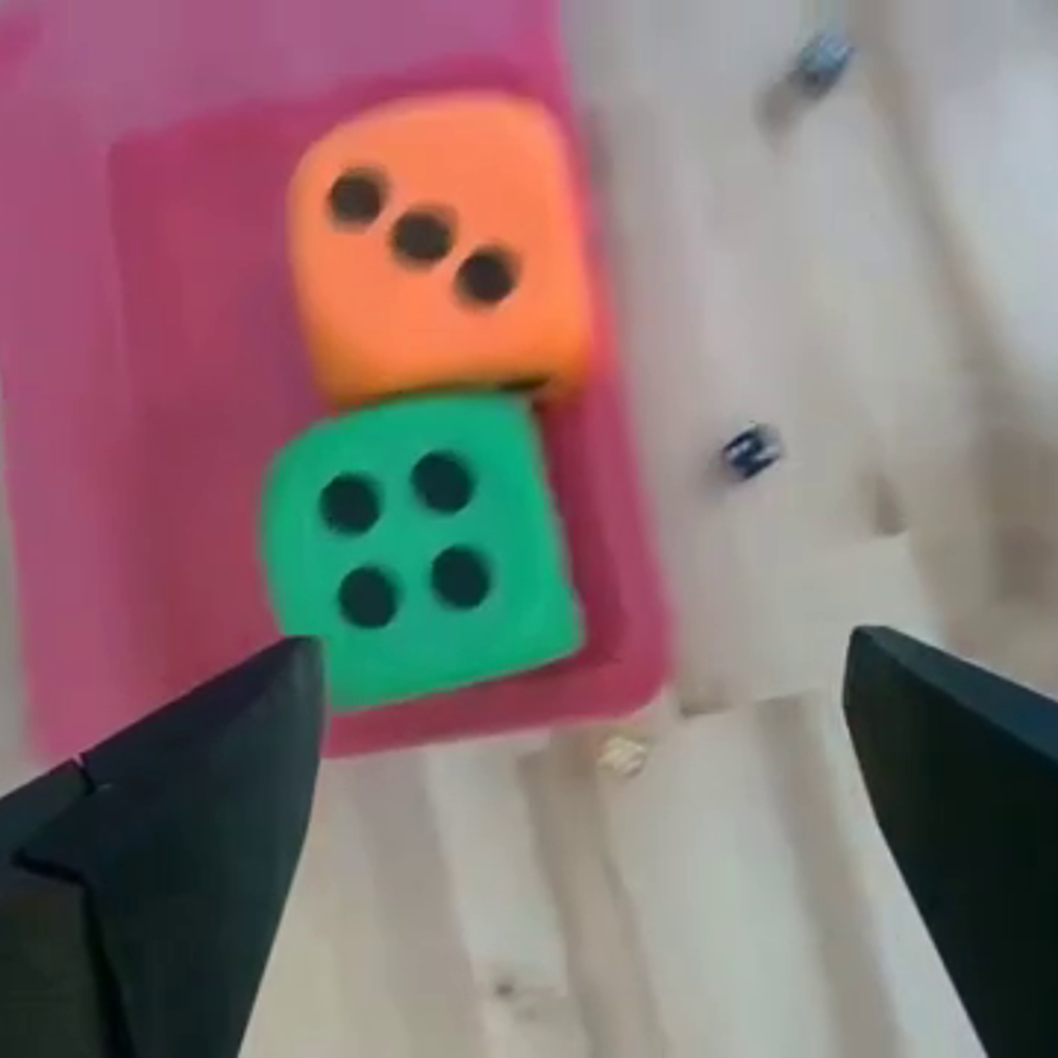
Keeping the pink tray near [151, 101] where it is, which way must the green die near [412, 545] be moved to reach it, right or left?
left
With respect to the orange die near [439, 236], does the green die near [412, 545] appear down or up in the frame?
down
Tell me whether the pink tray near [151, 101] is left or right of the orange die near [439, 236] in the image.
left
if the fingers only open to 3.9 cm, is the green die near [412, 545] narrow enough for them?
No.
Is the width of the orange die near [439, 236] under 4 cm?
No.
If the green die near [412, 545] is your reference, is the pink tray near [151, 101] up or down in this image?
up
